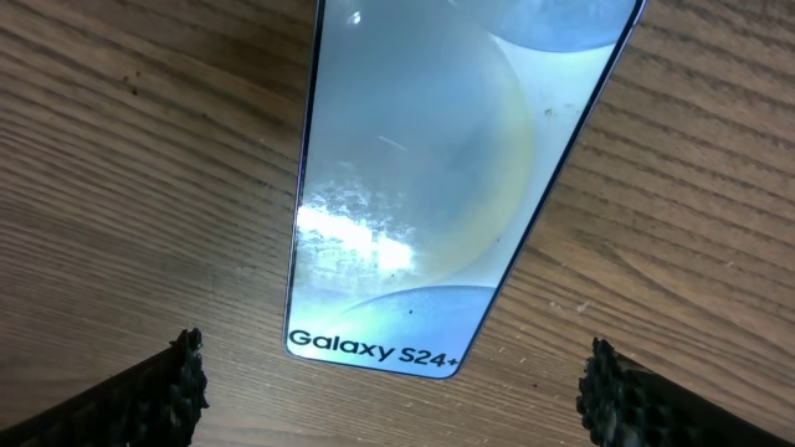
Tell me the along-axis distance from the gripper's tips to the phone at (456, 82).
0.040 metres
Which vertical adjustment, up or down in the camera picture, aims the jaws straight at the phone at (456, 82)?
up
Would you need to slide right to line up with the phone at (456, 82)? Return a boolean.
true
